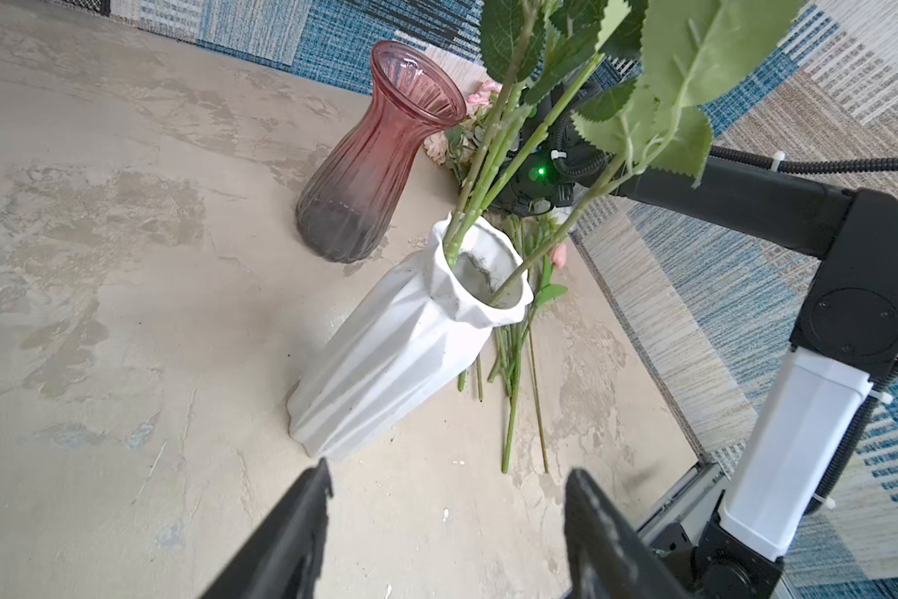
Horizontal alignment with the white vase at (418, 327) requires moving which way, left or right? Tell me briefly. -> The white vase at (418, 327) lies to the gripper's left.
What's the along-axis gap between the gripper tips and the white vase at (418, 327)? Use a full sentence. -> Counting only the direction the gripper points, the white vase at (418, 327) is ahead of the jaw tips by 13.6 centimeters.
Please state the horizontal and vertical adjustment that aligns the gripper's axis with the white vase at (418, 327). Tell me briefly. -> Shift 1.4 centimeters left and 5.5 centimeters down.
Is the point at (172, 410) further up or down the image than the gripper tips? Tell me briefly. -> The point at (172, 410) is further up in the image.
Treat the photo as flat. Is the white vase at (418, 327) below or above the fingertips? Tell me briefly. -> The white vase at (418, 327) appears above the fingertips in the photo.
